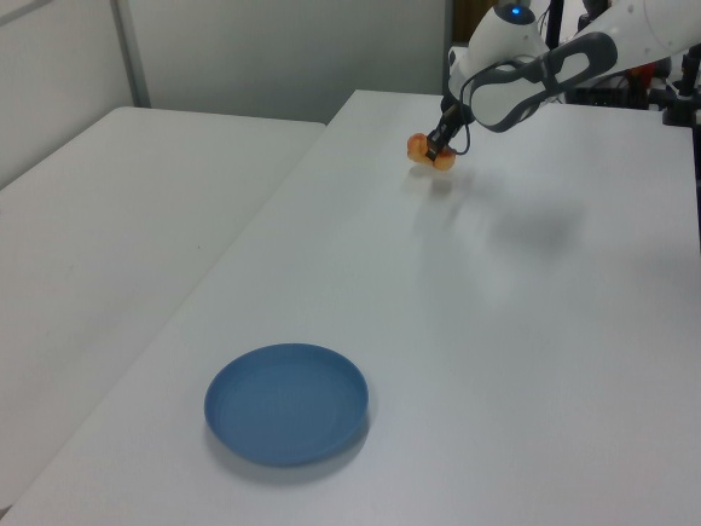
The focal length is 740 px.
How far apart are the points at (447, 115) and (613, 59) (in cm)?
37.8
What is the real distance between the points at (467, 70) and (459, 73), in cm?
1.8
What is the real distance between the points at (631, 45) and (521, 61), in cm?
21.0
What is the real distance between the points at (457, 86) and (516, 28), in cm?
15.8
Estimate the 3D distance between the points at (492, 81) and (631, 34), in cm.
21.9
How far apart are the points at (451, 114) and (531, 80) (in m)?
0.26
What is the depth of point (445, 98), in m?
1.39
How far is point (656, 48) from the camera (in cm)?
103.4
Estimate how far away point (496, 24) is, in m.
1.22
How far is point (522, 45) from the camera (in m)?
1.22
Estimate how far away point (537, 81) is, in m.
1.13
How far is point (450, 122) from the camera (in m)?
1.40
